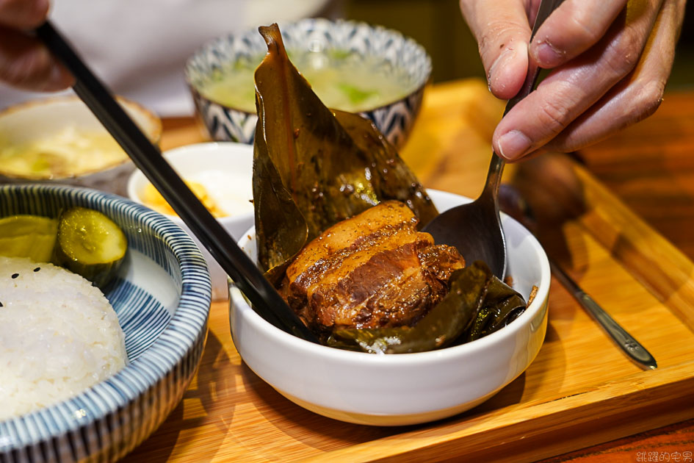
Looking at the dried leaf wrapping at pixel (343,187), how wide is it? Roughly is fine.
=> about 7cm
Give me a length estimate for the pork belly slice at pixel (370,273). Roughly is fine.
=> about 7cm
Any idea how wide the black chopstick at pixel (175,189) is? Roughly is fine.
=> about 1cm
